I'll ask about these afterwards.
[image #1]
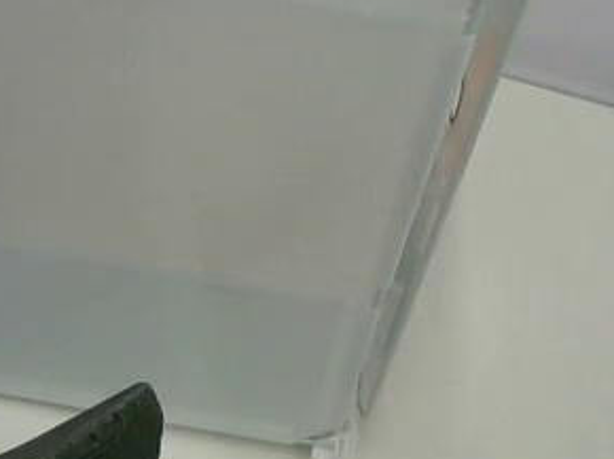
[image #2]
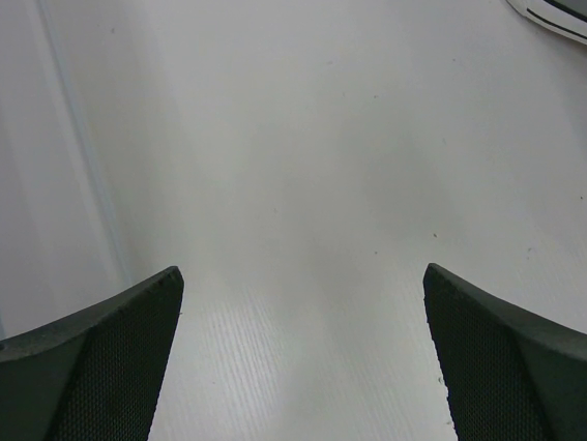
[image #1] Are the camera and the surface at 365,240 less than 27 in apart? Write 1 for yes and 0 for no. 1
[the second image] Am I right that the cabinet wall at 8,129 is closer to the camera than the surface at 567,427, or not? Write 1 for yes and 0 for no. 0
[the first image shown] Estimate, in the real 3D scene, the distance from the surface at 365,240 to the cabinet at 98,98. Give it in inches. 4.9 in or so.
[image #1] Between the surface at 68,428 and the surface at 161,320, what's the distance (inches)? approx 12.1 in
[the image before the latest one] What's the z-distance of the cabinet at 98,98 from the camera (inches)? About 13.1 in.
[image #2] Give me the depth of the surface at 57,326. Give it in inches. About 3.5 in from the camera.
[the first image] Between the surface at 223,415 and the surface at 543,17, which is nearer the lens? The surface at 223,415 is in front.
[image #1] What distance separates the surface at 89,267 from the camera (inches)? 15.9 in.
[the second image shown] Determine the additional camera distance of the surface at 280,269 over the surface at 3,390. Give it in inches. 11.3 in more distance.
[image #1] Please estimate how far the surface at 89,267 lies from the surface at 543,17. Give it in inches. ~22.7 in
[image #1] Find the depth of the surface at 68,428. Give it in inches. That's 4.8 in.
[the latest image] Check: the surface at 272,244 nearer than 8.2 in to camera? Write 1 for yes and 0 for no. 0
